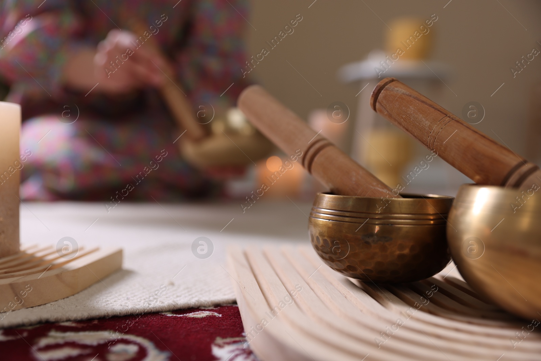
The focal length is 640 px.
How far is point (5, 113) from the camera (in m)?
0.448
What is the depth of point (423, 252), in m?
0.405
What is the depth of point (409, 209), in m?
0.401
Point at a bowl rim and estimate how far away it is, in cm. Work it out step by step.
Location: (385, 204)
Opposite edges: (313, 203), (451, 204)
Size in the image = √((451 − 313)² + (204 − 203)²) = 138 px
Actual size ≈ 8.7 cm
Depth = focal length × actual size / size in the image = 640 × 8.7 / 138 = 40.3 cm
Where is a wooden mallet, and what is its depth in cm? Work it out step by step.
Location: (309, 147)
Opposite edges: (241, 93), (392, 197)
Size in the image = √((392 − 241)² + (197 − 93)²) = 183 px
Actual size ≈ 13.3 cm
Depth = focal length × actual size / size in the image = 640 × 13.3 / 183 = 46.5 cm
